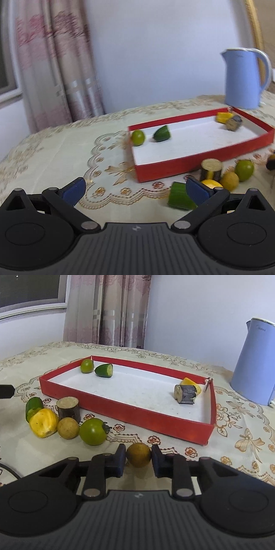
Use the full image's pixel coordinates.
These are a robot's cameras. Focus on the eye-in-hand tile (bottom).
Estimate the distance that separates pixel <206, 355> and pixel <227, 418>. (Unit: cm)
Around 95.1 cm.
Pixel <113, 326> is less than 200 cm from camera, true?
yes
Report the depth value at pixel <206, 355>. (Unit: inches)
Looks like 40.8 in.
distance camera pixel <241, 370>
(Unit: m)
The depth is 0.365 m.
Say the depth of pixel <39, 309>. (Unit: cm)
Somewhere near 72.2 cm.
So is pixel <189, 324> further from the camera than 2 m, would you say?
no
